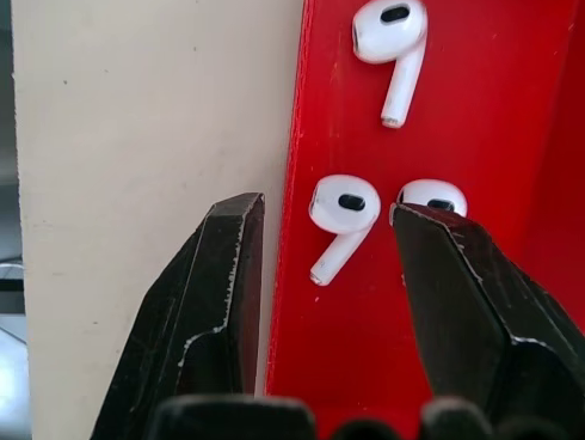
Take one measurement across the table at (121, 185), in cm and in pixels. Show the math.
True size ≈ 6.7 cm
Endpoints: (20, 185), (282, 185)
Apparent size = 282 - 20 = 262 px
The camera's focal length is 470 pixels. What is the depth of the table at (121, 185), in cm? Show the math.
Distance = focal length × true size / apparent size = 470 × 6.7 / 262 = 12.0 cm
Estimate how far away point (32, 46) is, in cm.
11.3
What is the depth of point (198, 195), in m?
0.124
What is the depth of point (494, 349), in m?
0.062
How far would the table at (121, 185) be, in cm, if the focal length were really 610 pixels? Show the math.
Distance = focal length × true size / apparent size = 610 × 6.7 / 262 = 15.6 cm
